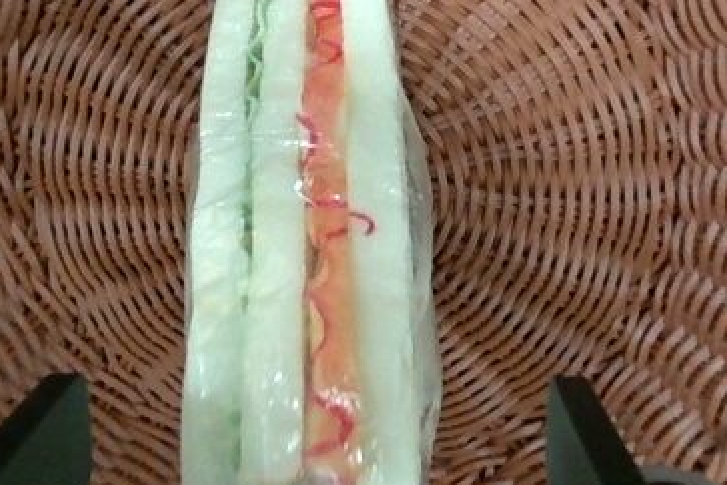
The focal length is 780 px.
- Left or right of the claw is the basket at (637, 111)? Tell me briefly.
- For alignment with the basket at (637, 111), the direction of travel is right.
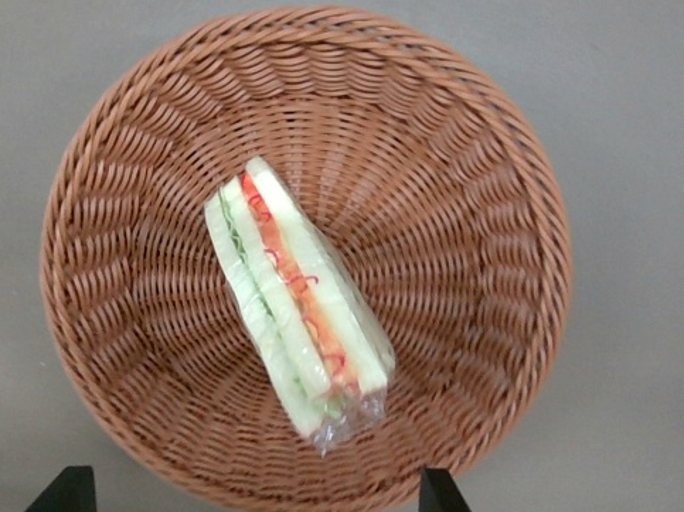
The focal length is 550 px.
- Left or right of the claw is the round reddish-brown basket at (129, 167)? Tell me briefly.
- For alignment with the round reddish-brown basket at (129, 167), the direction of travel is left.
